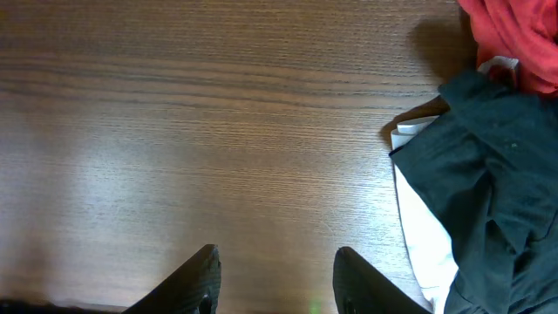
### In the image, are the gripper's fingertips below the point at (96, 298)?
no

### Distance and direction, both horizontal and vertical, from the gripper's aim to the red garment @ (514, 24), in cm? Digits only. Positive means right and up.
[14.2, 7.3]

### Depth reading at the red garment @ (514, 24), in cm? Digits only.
16.8

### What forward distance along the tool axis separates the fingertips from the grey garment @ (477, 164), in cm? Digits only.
12.3

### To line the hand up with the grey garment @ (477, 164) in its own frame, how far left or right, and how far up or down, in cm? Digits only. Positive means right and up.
[15.4, -2.4]

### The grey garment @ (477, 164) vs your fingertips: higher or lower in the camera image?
higher

